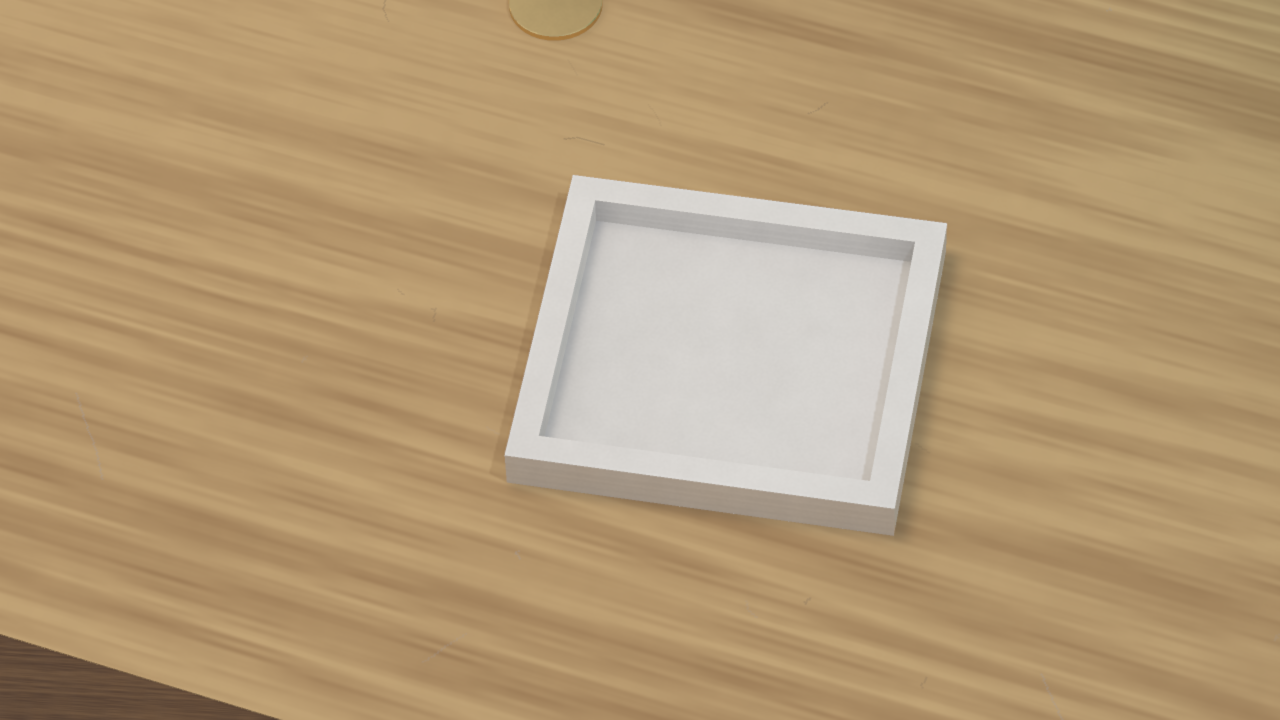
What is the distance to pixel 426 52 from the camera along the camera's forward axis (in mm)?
1202

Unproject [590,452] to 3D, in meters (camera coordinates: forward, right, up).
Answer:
(1.115, -0.012, -0.022)

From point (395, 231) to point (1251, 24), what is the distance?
8.72 inches

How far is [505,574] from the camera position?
1.11m

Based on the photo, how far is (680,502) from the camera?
1117 millimetres

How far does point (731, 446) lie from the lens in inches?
44.29

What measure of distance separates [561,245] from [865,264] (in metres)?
0.07

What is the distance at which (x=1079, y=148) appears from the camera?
117.9 cm

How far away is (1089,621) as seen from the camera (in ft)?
3.60

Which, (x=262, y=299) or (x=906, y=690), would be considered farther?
(x=262, y=299)

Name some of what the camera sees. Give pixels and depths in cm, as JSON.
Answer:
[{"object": "tray", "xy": [729, 355], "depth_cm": 114.0}]

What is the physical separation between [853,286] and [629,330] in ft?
0.18

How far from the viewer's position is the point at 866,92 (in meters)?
1.19

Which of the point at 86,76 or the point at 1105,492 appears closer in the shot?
the point at 1105,492

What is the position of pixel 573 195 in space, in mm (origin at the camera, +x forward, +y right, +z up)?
(1160, -16, 40)

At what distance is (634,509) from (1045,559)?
9.6 cm

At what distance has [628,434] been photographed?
1.13 meters

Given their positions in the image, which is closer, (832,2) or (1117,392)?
(1117,392)
